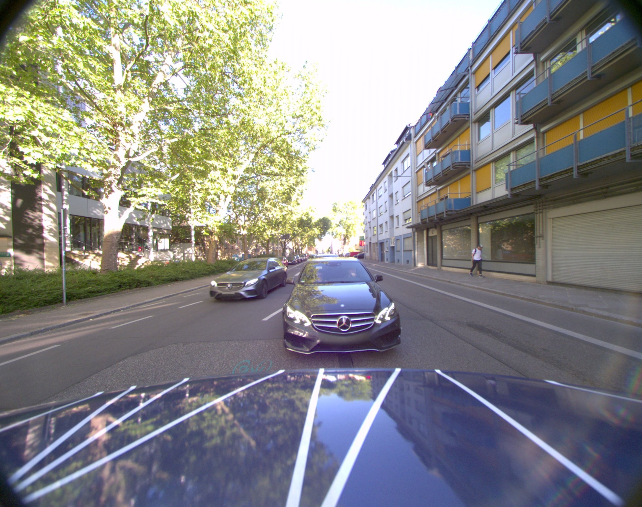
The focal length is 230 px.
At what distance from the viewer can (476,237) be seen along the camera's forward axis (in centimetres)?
1286

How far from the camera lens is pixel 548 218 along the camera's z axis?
8775 millimetres

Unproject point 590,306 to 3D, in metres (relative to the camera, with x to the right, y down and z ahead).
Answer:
(7.31, 1.37, 6.14)

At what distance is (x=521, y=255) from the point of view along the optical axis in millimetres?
16709

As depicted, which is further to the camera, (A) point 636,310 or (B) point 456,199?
(B) point 456,199

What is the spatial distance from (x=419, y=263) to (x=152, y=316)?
2004cm

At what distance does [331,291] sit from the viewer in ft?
14.1

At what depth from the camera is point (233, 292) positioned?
7506 mm

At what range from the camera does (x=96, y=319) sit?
261 inches

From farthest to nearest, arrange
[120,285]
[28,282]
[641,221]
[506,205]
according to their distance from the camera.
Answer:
[506,205], [120,285], [28,282], [641,221]

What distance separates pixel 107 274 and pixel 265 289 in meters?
7.33

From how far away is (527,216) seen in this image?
9698 mm

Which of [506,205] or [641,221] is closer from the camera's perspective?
[641,221]

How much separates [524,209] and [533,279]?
305cm

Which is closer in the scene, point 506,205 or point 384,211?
point 506,205

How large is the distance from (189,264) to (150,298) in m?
7.78

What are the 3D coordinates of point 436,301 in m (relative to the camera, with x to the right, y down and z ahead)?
(3.91, 1.56, 7.71)

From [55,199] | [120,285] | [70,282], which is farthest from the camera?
[55,199]

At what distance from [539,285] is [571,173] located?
4588 mm

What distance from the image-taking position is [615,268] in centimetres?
683

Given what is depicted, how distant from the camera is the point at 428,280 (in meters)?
13.3

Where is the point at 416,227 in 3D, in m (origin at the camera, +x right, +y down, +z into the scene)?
(8.00, -2.43, 19.02)

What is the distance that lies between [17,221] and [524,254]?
32.0 m
